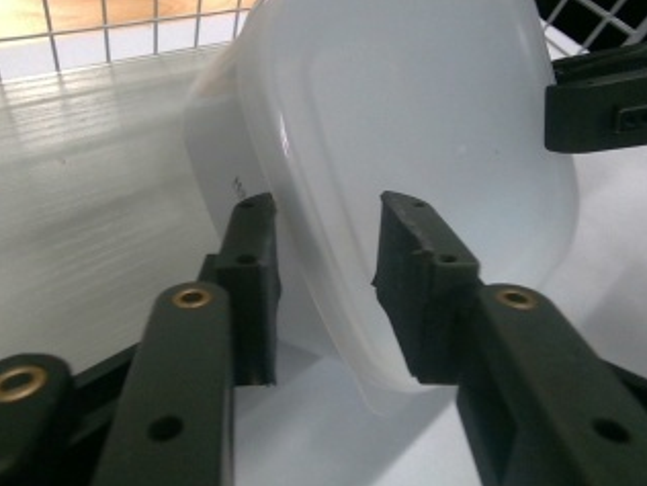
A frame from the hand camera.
From the lens, pixel [41, 109] is about 188 millimeters away.
As far as I can tell, pixel [570, 109] is 156 millimeters from the camera.
Pixel [263, 300] has a depth from the camera of 78 millimeters.
Looking through the camera, pixel [361, 446] is about 161 millimeters away.
In the comparison between pixel [95, 70] and pixel [568, 144], the closer to the camera is pixel [568, 144].
